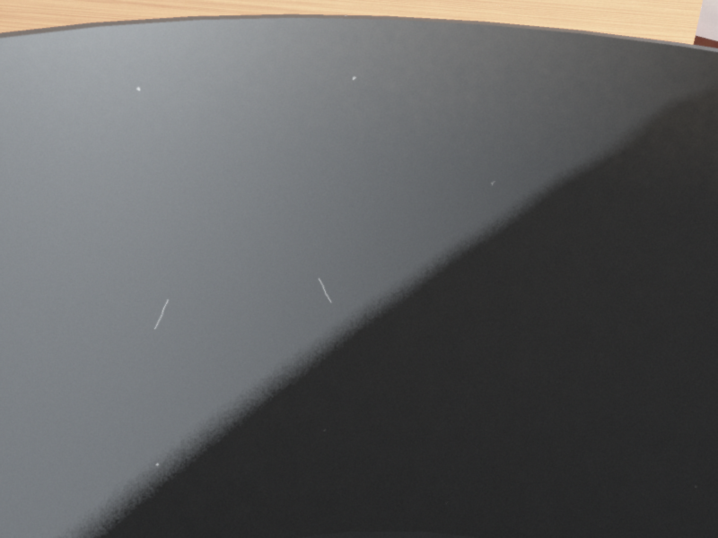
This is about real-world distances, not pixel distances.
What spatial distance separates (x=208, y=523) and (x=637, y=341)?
9.4cm

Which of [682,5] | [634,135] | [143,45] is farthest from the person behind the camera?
[682,5]

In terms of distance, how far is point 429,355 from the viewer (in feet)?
0.68

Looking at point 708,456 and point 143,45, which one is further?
point 708,456

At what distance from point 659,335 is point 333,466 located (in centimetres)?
7.2

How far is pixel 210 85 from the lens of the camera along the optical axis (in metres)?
0.17

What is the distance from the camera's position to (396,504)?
22.1 cm

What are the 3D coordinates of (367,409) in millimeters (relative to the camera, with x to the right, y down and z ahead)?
(2, 29, 210)

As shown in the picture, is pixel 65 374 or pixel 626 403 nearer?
pixel 65 374

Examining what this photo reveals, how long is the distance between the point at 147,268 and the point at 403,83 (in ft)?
0.18

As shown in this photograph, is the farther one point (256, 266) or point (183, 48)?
point (256, 266)

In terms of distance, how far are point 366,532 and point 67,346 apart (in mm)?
84

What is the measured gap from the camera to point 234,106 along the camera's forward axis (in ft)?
0.57

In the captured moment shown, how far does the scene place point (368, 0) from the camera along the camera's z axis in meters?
0.80

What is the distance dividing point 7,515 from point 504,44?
11.9 cm

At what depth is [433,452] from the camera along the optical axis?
0.708 feet

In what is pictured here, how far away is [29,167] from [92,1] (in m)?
0.60

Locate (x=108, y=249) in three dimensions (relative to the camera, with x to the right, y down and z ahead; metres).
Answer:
(-0.042, -0.003, 0.172)

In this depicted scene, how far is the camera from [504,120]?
18.6 centimetres

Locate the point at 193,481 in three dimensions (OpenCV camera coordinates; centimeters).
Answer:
(-3.3, 4.2, 20.2)

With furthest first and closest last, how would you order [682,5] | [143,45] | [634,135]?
[682,5]
[634,135]
[143,45]

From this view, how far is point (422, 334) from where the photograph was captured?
204 mm

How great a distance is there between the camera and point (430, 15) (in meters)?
0.76
